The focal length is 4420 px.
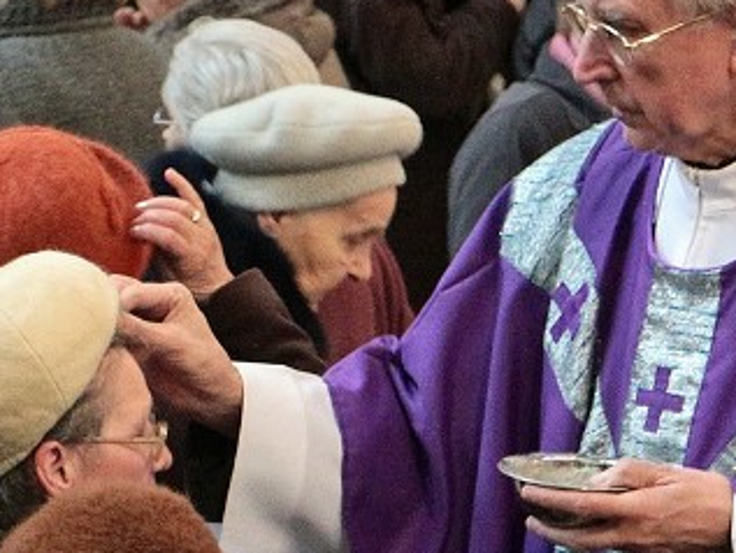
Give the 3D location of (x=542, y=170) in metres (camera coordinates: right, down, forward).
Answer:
(0.25, -0.15, 6.32)

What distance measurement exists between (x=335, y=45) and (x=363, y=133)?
2763mm

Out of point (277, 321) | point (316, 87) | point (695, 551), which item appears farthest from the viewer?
point (316, 87)

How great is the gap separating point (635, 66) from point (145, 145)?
3.54 metres

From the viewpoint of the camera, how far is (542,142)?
9087 mm

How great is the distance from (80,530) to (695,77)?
1522mm

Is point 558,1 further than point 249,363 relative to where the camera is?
Yes

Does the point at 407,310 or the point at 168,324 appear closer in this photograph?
the point at 168,324

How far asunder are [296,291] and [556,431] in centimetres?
137

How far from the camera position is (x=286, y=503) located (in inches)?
239

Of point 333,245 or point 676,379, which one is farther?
point 333,245

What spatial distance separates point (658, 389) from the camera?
231 inches

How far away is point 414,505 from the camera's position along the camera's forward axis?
6.14 meters

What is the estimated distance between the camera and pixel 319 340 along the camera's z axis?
7.40 metres

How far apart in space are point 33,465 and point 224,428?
3.07ft

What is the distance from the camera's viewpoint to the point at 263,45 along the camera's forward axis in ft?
26.4

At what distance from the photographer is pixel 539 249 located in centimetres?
617

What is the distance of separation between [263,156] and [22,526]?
2.99m

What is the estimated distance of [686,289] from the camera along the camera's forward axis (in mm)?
5901

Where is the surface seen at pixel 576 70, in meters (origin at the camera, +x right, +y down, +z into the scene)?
(0.27, -0.26, 5.69)

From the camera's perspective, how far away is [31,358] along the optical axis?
5.14 meters

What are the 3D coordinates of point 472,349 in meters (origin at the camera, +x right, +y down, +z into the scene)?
(0.15, 0.10, 6.18)

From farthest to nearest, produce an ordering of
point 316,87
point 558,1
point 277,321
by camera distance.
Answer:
point 558,1 → point 316,87 → point 277,321
